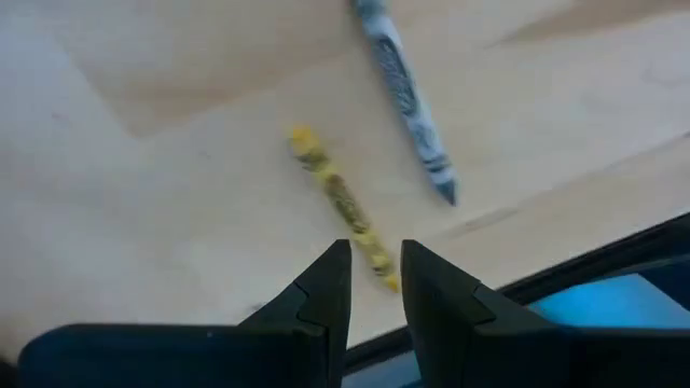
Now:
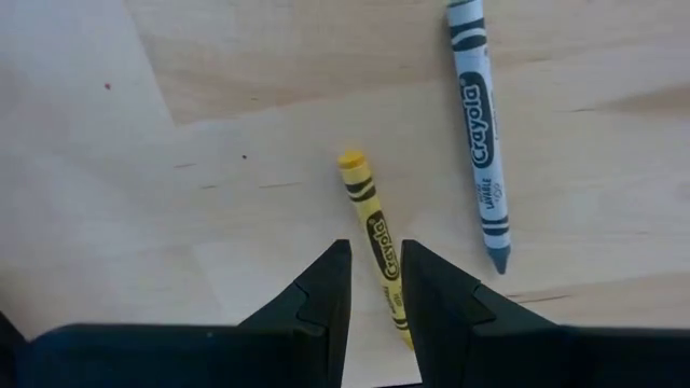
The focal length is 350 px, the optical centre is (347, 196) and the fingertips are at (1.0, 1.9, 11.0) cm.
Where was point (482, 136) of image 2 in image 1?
[403, 87]
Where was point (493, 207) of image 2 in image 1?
[430, 148]
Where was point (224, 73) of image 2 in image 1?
[167, 84]
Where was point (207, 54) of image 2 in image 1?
[147, 70]
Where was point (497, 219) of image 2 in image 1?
[436, 157]
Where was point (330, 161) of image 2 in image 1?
[280, 140]
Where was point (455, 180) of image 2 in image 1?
[393, 132]
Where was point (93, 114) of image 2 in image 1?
[54, 148]
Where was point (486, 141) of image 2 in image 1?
[406, 91]
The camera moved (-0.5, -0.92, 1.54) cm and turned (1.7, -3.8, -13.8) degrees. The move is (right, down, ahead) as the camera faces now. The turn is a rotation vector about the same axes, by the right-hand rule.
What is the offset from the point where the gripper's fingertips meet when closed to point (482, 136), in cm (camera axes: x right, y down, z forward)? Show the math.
Same point in image 1: (403, 87)
Lens distortion: small
Without the rotation = (403, 87) rotated by (-1.7, 3.8, 13.8) degrees = (450, 116)
Parallax in x = 450 - 482 = -32 px
Pixels from centre = 450 - 347 = 103 px
Depth = (focal length * move right - pixels from centre * move ahead) / parallax = (350 * (-0.5) - 103 * 1.54) / (-32) = (-175 - 158.62) / (-32) = -333.62 / (-32) = 10.4 cm
Right of the camera = (x - centre x) * depth / focal length = (482 - 347) * 10.4 / 350 = 4.0 cm
Down from the camera = (y - centre y) * depth / focal length = (136 - 196) * 10.4 / 350 = -1.8 cm
From the fingertips = (right, down, depth) - fingertips = (4.0, -1.8, 10.4) - (1.0, 1.9, 11.0) = (3.0, -3.7, -0.6) cm
Between the fingers? no
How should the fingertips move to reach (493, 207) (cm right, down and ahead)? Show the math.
Same point in image 1: (430, 148)
Lens distortion: small
Without the rotation = (430, 148) rotated by (-1.7, 3.8, 13.8) degrees = (462, 182)
Parallax in x = 462 - 493 = -31 px
Pixels from centre = 462 - 347 = 115 px
Depth = (focal length * move right - pixels from centre * move ahead) / parallax = (350 * (-0.5) - 115 * 1.54) / (-31) = (-175 - 177.1) / (-31) = -352.1 / (-31) = 11.4 cm
Right of the camera = (x - centre x) * depth / focal length = (493 - 347) * 11.4 / 350 = 4.8 cm
Down from the camera = (y - centre y) * depth / focal length = (207 - 196) * 11.4 / 350 = 0.4 cm
From the fingertips = (right, down, depth) - fingertips = (4.8, 0.4, 11.4) - (1.0, 1.9, 11.0) = (3.8, -1.5, 0.4) cm
Between the fingers? maybe
